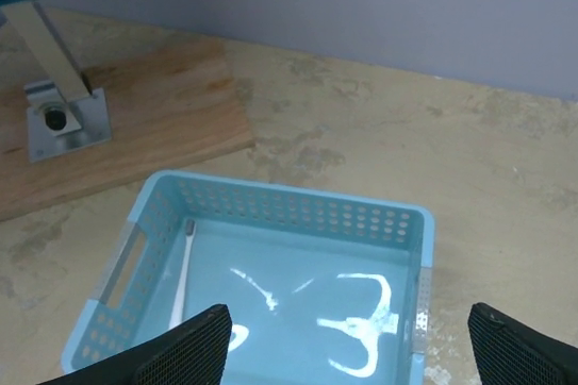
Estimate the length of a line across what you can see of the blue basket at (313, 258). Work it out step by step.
Physical size ≈ 29.2 cm
Opposite edges: (106, 272), (426, 325)
Size in the image = √((426 − 106)² + (325 − 272)²) = 324 px
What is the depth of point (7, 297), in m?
0.490
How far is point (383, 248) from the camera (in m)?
0.523
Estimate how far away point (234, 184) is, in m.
0.473
